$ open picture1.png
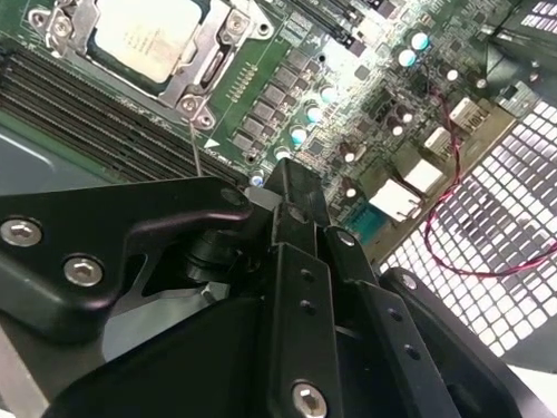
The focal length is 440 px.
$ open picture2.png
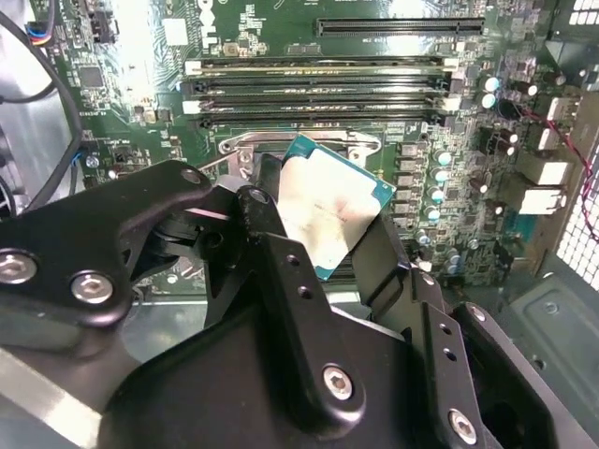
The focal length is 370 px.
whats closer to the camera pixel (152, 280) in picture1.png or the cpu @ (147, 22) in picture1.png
pixel (152, 280) in picture1.png
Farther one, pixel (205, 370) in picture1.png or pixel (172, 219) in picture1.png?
pixel (172, 219) in picture1.png
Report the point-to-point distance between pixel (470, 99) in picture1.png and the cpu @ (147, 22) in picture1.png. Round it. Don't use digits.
sixteen centimetres
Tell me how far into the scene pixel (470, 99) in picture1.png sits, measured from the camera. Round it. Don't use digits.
twenty-two centimetres
